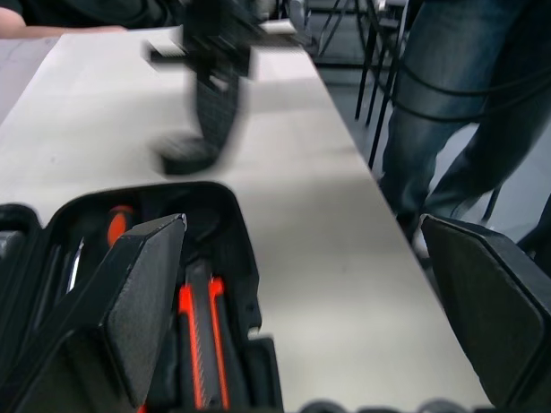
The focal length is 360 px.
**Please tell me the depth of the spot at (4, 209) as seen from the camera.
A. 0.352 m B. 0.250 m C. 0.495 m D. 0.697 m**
B

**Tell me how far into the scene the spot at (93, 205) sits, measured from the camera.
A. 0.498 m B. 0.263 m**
B

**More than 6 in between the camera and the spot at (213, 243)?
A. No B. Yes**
B

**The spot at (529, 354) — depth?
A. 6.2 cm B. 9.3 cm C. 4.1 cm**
A

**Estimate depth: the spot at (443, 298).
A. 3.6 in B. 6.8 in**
A

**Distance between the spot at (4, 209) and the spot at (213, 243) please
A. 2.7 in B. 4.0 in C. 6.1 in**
C

